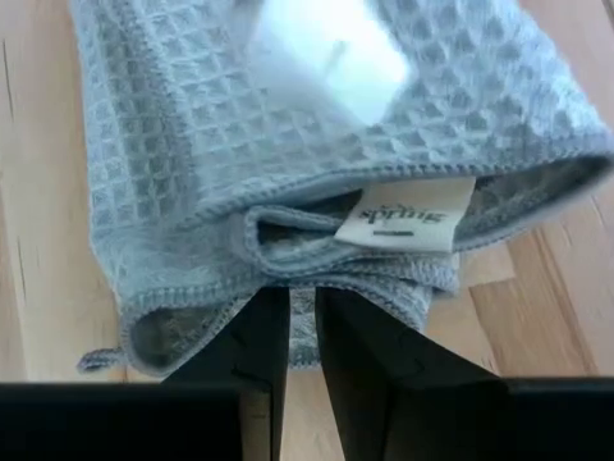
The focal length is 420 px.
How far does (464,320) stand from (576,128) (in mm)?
60

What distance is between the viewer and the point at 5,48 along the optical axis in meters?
0.17

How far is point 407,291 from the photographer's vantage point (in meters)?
0.09

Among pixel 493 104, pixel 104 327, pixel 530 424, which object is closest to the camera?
pixel 530 424

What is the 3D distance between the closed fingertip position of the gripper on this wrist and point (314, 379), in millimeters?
36

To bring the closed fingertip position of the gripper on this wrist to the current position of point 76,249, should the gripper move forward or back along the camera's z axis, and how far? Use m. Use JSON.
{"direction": "forward", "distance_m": 0.043}

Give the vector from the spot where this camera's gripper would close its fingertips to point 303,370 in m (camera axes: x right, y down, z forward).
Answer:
(-0.002, 0.026, 0.023)

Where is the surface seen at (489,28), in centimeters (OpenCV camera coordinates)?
(4.0, -4.4, 9.5)

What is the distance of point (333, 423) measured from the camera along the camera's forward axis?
0.13 meters

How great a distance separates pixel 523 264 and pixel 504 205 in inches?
1.58

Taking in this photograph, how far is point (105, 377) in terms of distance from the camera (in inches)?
5.72

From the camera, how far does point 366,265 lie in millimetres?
90

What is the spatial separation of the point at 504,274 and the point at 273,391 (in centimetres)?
8.8

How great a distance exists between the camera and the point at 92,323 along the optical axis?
0.15 metres

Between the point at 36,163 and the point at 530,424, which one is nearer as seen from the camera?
the point at 530,424

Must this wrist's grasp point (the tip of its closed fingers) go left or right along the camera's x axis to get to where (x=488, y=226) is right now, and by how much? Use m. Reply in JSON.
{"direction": "right", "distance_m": 0.037}

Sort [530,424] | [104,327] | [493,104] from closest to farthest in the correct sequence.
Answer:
[530,424] < [493,104] < [104,327]

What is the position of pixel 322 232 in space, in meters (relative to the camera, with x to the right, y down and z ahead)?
(0.003, 0.000, 0.089)

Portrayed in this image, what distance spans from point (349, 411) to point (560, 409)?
0.160 ft

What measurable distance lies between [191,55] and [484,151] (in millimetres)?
75

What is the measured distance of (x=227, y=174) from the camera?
0.09 m

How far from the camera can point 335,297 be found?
92 millimetres

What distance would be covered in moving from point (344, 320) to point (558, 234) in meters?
0.08

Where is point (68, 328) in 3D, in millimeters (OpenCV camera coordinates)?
(-91, 37, 150)

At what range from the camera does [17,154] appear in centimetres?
16.2
